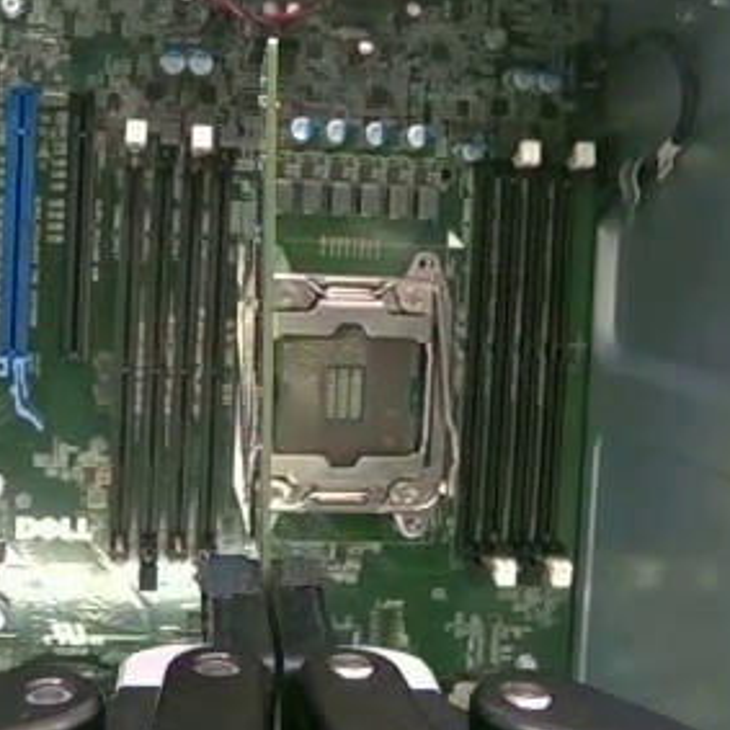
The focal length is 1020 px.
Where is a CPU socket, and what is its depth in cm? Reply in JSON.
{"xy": [362, 344], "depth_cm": 36.0}
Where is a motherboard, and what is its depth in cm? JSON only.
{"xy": [104, 287], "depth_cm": 35.3}
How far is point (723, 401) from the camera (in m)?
0.29
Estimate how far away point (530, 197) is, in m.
0.36
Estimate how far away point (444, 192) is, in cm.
36.5
